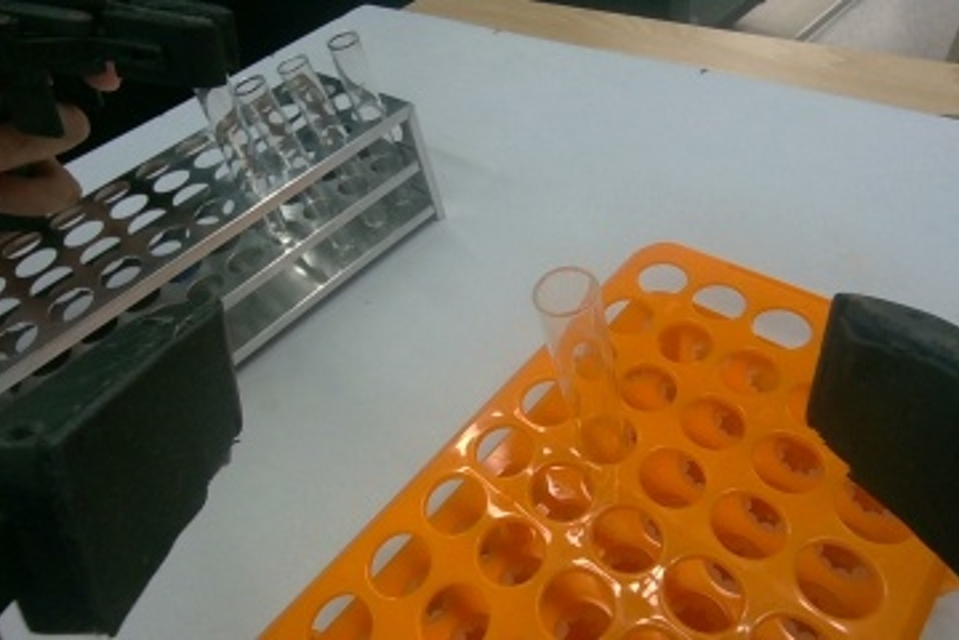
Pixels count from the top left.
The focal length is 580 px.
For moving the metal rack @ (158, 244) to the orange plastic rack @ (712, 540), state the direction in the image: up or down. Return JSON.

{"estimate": "down"}

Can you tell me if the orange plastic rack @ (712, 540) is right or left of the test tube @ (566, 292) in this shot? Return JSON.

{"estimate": "right"}

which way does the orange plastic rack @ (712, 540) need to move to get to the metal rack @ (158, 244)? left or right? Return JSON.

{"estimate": "left"}

